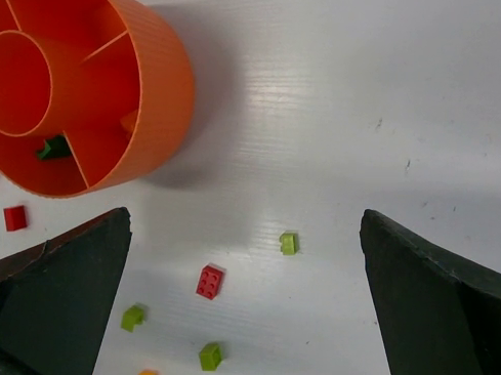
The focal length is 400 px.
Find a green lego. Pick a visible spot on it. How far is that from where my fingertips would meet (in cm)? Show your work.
Where the fingertips would meet: at (243, 218), depth ≈ 14.9 cm
Green lego: at (210, 355), depth ≈ 34.1 cm
Forward = object depth - fingertip depth = 34.1 - 14.9 = 19.2 cm
Right of the fingertips ≈ -3.5 cm
Down from the fingertips ≈ 14.1 cm
Distance = √(forward² + right² + down²) = √(19.2² + (-3.5)² + 14.1²) = 24.1 cm
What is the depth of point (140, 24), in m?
0.252
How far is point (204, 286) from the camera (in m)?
0.342
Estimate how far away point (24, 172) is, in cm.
29.3
